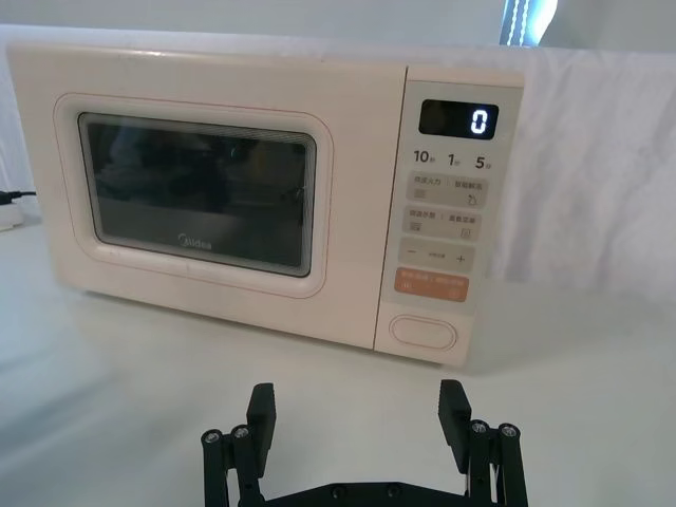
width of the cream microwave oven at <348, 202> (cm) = 23.8
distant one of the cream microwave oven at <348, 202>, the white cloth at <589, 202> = white cloth
